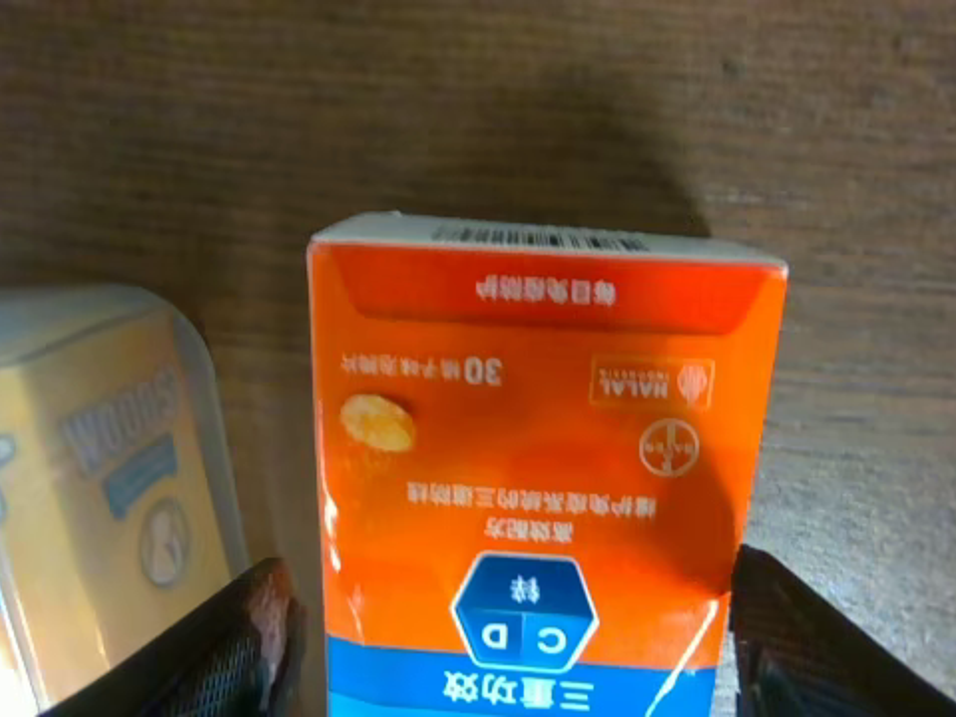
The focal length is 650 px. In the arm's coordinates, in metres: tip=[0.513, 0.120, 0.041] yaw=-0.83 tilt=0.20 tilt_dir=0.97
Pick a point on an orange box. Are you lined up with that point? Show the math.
Orange box: at (542, 498)
Going straight down, the gripper lands at: (487, 568)
Error right in the image: about 0.009 m
Error up in the image: about 0.012 m
Image right, in the arm's axes = (cos(yaw), sin(yaw)) = (cos(-0.83), sin(-0.83)) = (0.675, -0.738)
Image up, in the arm's axes = (-sin(yaw), cos(yaw)) = (0.738, 0.675)
Move = error right * image right + error up * image up = 0.009 * (0.675, -0.738) + 0.012 * (0.738, 0.675) = (0.015, 0.001) m
New position = tip + move = (0.513, 0.120) + (0.015, 0.001) = (0.528, 0.121) m
Length of the move = sqrt(0.015^2 + 0.001^2) = 0.015 m
Lined up (within 0.02 m)? 0.015 < 0.02, so yes
